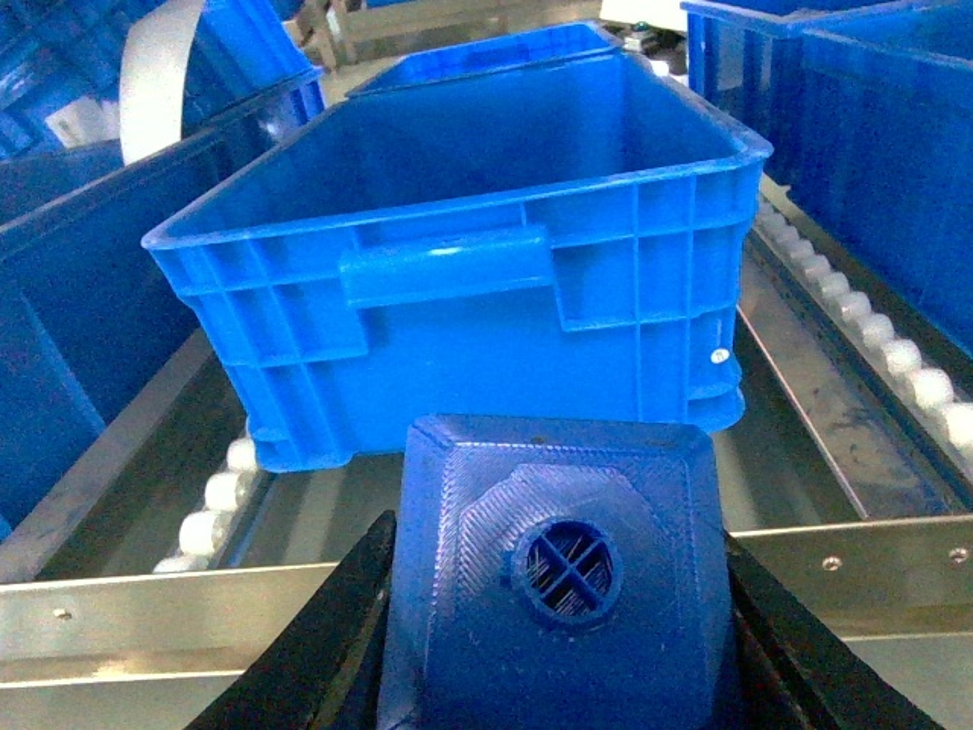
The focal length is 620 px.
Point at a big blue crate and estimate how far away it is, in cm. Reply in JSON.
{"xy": [514, 242], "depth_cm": 28.2}
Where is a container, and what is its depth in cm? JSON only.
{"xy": [93, 318], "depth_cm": 45.9}
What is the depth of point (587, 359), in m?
0.334
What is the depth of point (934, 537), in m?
0.278
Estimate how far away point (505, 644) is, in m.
0.067
